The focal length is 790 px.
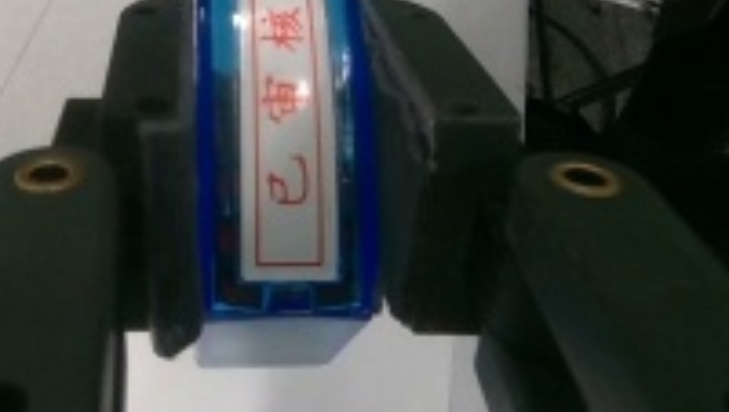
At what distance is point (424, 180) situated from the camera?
8.8 centimetres

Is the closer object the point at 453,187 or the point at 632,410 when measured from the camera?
the point at 632,410

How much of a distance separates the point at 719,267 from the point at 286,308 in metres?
0.048

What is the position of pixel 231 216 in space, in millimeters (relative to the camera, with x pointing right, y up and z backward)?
(-17, -1, -97)

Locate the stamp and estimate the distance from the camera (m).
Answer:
(282, 151), 0.099 m

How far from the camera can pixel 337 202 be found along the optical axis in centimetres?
10.0

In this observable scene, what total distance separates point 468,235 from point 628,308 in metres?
0.027

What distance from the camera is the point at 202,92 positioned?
99 mm

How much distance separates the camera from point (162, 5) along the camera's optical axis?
0.106 metres

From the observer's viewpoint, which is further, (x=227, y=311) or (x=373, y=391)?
(x=373, y=391)

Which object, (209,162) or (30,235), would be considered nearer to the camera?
(30,235)

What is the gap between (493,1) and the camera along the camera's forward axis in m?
0.371

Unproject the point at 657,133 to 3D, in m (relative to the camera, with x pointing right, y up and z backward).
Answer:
(0.162, 0.043, -0.481)

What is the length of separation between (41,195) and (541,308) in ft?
0.157

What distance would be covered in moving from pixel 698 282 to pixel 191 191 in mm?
49

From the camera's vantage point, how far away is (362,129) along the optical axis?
101 millimetres

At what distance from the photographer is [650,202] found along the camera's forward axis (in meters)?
0.082

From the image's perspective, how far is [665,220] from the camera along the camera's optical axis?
7.9 centimetres
